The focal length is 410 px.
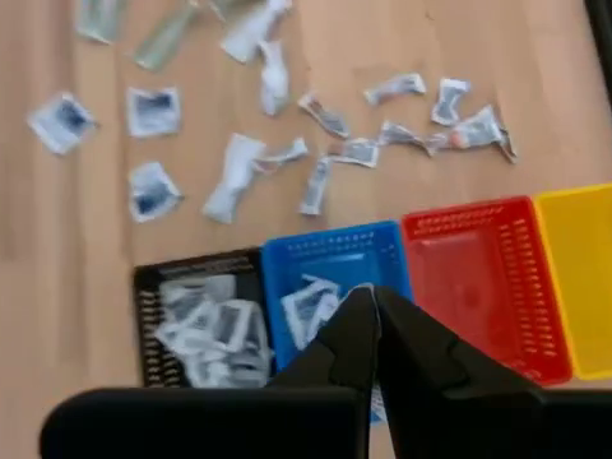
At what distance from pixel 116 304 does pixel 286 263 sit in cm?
16.3

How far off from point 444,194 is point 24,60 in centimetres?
44.6

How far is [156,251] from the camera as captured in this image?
0.397 metres

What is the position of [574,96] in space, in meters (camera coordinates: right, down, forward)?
(0.272, -0.135, 0.401)

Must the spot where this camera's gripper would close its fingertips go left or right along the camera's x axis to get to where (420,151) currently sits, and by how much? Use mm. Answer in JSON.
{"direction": "right", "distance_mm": 96}

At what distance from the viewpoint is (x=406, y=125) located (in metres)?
0.405

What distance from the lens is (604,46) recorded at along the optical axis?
39.9cm

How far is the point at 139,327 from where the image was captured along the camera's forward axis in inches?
13.19

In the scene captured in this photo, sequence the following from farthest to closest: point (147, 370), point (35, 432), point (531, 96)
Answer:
point (531, 96) > point (35, 432) > point (147, 370)

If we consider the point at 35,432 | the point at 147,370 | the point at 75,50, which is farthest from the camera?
the point at 75,50

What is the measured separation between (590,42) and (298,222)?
1.167ft

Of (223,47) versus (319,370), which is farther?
(223,47)

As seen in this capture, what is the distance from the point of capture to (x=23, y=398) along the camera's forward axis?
381 millimetres

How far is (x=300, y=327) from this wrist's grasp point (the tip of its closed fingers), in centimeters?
24.2

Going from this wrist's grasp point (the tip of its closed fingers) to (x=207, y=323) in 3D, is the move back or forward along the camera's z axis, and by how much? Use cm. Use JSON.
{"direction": "forward", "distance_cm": 24.5}

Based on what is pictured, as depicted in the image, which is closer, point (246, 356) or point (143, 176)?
point (246, 356)

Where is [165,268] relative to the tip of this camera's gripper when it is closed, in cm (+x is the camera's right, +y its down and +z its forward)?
(-13.2, 1.3, 23.8)

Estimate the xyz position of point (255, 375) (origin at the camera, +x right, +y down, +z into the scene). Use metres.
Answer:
(-0.042, 0.124, 0.351)

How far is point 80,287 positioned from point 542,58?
50.9cm

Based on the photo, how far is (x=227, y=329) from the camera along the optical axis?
349 mm

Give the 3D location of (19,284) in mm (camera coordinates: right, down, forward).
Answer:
(-267, 52, 398)

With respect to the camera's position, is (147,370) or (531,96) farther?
(531,96)

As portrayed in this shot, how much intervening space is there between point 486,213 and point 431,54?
0.182 m

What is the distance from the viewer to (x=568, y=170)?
38.9 cm

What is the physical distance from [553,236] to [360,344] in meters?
0.379

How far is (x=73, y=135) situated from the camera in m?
0.420

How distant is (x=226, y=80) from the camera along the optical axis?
0.422 metres
